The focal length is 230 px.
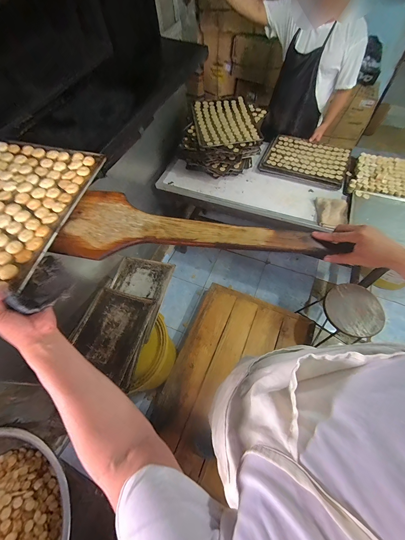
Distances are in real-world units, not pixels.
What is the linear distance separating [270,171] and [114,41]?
105.7 centimetres

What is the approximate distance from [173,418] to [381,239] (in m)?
1.370

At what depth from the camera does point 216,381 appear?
1397 millimetres

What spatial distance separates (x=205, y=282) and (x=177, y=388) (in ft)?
2.794

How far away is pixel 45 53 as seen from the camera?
1065 mm

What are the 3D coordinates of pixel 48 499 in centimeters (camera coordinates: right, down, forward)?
(-61.6, 92.1, 90.4)

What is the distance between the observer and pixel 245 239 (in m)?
0.522

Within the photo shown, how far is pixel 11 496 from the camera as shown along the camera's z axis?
89.2cm

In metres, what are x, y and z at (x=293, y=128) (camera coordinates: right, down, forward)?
(0.650, -1.005, 1.604)

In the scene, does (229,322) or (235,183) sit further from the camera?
(229,322)

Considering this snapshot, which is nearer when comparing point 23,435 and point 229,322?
point 23,435

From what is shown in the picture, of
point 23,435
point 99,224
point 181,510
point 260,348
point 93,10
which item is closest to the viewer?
point 181,510

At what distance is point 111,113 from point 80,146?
15.4 centimetres

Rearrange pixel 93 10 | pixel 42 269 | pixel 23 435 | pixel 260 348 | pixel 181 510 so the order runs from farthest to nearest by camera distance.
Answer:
pixel 260 348
pixel 93 10
pixel 23 435
pixel 42 269
pixel 181 510

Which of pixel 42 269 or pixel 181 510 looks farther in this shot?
pixel 42 269

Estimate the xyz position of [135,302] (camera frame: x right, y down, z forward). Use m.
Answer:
(-0.357, 0.176, 1.205)

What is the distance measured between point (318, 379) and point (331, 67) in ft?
5.942

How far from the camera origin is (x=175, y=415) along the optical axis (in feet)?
4.341

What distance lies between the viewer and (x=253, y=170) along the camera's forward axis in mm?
1388

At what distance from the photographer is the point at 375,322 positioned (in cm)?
113.3

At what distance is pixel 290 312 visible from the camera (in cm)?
157.2

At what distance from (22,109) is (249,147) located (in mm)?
1143

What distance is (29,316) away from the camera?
41.2 centimetres
